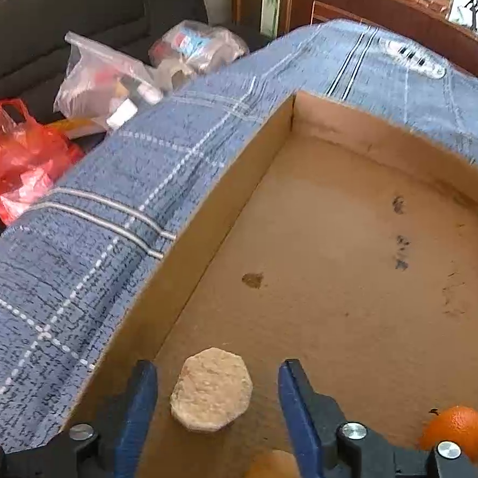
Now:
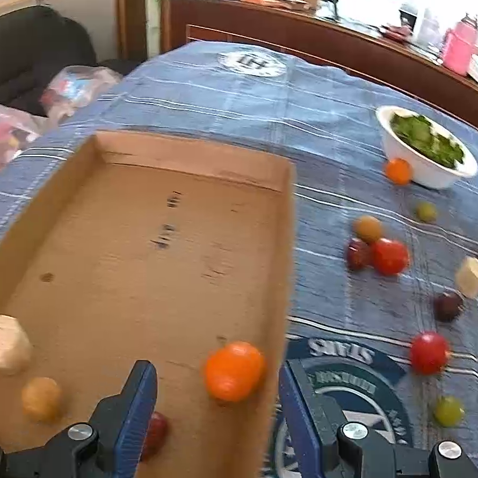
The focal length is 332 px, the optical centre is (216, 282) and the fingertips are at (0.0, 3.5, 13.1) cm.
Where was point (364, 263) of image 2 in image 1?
out of view
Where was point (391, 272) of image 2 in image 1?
out of view
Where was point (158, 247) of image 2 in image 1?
[396, 265]
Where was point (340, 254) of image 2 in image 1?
out of view
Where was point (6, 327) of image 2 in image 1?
[227, 372]
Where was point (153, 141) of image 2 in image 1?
[367, 121]
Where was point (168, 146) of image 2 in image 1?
[383, 132]
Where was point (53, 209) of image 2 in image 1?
[249, 181]
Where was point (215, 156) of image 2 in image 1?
[433, 158]
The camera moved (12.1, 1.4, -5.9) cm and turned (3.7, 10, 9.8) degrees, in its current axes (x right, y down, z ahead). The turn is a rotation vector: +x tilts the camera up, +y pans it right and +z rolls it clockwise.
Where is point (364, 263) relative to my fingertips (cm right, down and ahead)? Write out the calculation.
In image 1: out of view, so can't triangulate
Estimated depth: about 25.7 cm
Right of the camera: about 12.3 cm
Down from the camera: about -1.6 cm
From the fingertips = (right, down, depth) - fingertips = (12.3, -1.6, 25.7) - (0.0, 3.5, 13.1) = (12.3, -5.1, 12.6) cm
If I closed now, would that point be between the fingertips? no
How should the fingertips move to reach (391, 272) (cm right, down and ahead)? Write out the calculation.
In image 1: out of view, so can't triangulate
Estimated depth: about 25.4 cm
Right of the camera: about 14.9 cm
Down from the camera: about -0.8 cm
From the fingertips = (right, down, depth) - fingertips = (14.9, -0.8, 25.4) - (0.0, 3.5, 13.1) = (14.9, -4.3, 12.3) cm
If I closed now, would that point be between the fingertips? no
